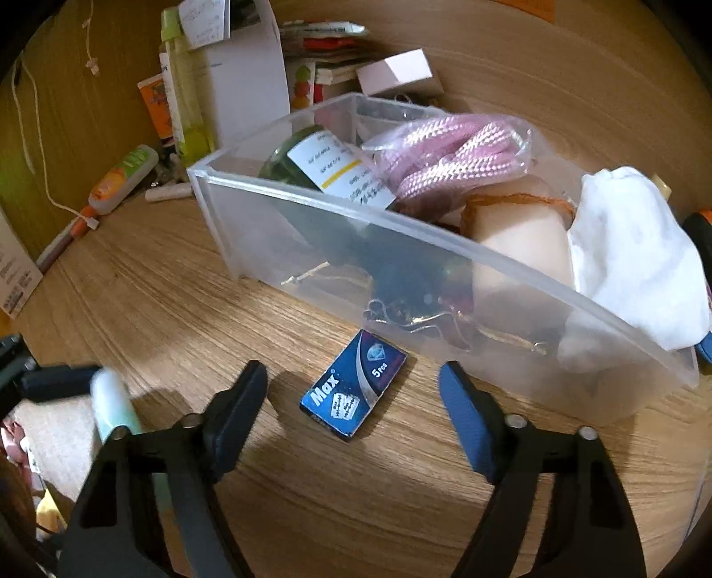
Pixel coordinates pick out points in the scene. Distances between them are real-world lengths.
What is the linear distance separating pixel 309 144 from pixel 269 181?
0.021m

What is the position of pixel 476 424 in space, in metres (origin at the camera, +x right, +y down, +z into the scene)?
(0.039, 0.041, 0.074)

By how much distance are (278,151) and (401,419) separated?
123mm

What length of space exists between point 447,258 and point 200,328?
0.134 metres

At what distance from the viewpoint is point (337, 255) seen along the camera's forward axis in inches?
4.06

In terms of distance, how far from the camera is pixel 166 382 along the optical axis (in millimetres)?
118

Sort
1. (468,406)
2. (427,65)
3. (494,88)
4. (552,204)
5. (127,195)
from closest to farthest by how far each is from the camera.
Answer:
(468,406)
(552,204)
(427,65)
(494,88)
(127,195)

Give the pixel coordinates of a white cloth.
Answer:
(631,253)

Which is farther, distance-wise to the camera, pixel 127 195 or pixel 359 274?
pixel 127 195

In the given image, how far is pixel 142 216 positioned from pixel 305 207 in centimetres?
24.0

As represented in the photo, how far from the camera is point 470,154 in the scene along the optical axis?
3.48 inches

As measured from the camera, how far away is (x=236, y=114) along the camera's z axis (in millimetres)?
230

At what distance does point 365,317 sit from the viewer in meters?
0.131

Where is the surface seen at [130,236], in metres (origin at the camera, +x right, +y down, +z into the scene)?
(-0.211, -0.056, 0.194)

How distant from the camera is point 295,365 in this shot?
12.9cm

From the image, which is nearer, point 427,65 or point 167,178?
point 427,65

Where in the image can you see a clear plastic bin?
(445, 248)

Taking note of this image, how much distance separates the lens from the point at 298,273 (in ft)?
0.424

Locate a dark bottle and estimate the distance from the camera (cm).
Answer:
(321, 169), 9.3 cm

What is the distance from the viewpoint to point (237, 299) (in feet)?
0.501
